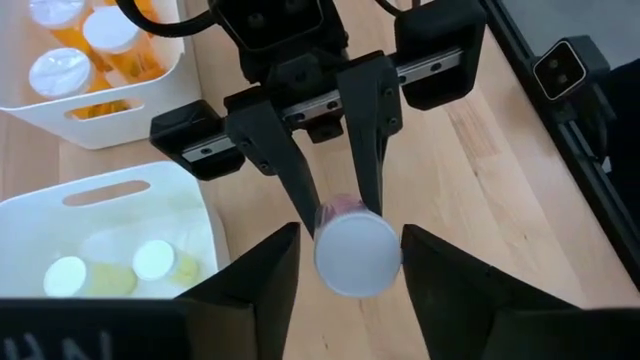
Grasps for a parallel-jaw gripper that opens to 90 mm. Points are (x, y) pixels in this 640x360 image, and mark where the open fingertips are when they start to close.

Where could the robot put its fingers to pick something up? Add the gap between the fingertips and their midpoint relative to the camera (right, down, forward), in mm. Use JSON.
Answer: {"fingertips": [[158, 298], [184, 233]], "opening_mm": 49, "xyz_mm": [-112, 61, 239]}

